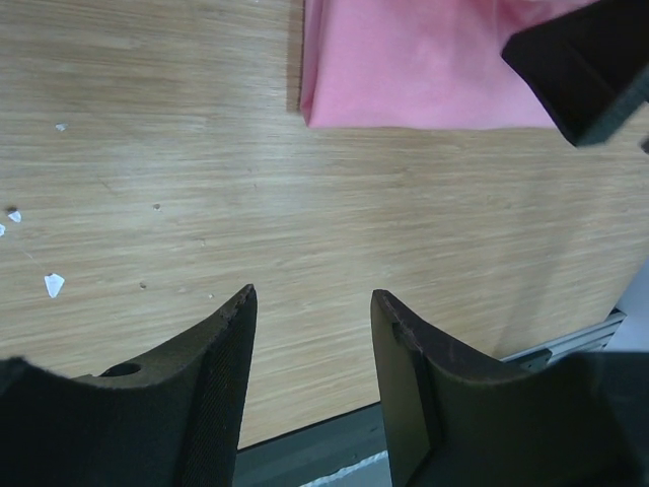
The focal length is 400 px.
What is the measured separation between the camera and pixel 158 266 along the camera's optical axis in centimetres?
24.5

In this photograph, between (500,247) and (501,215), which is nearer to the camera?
(501,215)

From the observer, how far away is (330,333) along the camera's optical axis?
355 millimetres

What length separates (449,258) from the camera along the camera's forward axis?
377 mm

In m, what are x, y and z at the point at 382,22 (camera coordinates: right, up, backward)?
(0.030, 0.116, -0.206)

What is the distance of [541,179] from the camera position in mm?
377

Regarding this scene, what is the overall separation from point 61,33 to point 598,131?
0.769ft

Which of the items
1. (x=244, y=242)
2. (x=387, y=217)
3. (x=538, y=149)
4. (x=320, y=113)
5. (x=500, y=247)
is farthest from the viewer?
(x=500, y=247)

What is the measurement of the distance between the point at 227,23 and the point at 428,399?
0.641 feet

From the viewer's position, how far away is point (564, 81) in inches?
7.07

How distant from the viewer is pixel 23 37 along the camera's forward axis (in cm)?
16.4

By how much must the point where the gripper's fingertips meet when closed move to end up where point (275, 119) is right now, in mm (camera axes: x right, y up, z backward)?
(-26, 92, -81)

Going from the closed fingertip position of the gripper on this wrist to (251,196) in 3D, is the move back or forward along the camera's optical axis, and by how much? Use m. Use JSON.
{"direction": "forward", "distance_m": 0.100}

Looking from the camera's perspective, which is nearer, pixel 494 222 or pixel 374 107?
pixel 374 107

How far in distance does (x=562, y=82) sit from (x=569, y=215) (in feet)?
1.01

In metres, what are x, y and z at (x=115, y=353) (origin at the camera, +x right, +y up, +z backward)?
(-0.141, -0.072, -0.264)

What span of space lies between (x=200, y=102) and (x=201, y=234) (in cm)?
8.0

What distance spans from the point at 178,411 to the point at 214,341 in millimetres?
28

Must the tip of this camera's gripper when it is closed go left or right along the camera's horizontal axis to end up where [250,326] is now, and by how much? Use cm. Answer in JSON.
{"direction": "left", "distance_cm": 2.1}

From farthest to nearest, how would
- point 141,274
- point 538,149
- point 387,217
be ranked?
point 538,149
point 387,217
point 141,274

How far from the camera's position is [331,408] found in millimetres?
421

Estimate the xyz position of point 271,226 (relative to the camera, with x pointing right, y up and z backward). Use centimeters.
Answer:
(-3.6, 1.3, -26.7)

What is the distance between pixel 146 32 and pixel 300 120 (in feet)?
0.30

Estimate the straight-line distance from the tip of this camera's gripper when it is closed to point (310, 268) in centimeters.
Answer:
15.5

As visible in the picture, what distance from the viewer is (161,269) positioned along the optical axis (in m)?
0.25

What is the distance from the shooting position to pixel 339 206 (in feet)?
0.93

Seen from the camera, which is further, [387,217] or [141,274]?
[387,217]
